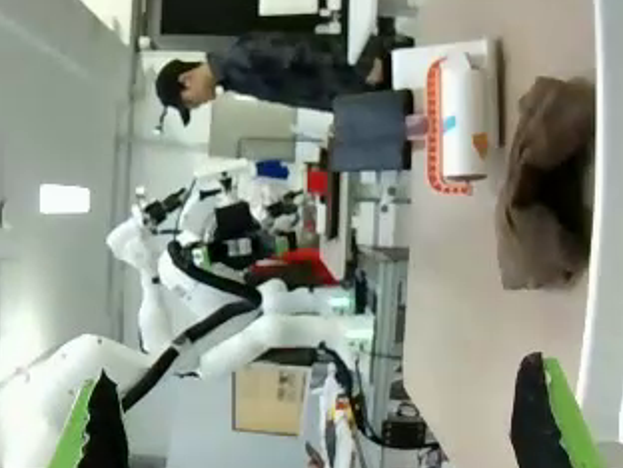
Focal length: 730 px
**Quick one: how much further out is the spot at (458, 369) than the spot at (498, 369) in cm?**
By about 15.0 cm.

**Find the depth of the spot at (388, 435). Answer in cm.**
Estimated at 242.9 cm.

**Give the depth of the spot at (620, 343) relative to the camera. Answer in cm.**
Around 39.5 cm.

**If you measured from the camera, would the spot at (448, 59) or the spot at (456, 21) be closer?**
The spot at (448, 59) sits closer.

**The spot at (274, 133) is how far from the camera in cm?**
It's about 584.0 cm away.

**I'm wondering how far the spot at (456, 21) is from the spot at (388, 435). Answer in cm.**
Around 182.8 cm.

